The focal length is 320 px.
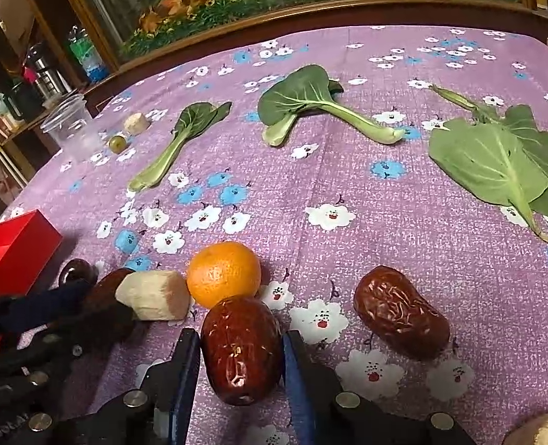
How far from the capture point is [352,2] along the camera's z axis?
3.010 feet

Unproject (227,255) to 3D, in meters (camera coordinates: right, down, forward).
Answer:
(-0.021, 0.015, 0.146)

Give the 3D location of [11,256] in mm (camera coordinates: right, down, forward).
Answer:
(-200, 21, 183)

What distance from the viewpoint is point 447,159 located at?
19.0cm

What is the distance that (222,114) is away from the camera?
1.101 feet

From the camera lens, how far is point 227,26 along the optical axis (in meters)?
1.058

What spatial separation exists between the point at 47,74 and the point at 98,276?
184.5 cm

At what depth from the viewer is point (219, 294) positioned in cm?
13.9

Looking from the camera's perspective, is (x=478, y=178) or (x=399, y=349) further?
(x=478, y=178)

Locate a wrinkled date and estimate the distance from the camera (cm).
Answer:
(401, 320), 11.0 cm

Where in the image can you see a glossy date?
(239, 349)

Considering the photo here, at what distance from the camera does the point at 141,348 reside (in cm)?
15.1

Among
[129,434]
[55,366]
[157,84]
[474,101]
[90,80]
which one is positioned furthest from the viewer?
[90,80]

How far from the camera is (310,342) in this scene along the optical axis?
0.134 m

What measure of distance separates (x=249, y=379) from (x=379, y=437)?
5.0cm

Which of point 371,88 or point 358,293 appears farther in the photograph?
point 371,88

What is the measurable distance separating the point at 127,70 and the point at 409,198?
1456 mm

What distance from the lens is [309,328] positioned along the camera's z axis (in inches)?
5.48

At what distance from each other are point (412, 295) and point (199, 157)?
0.738 ft
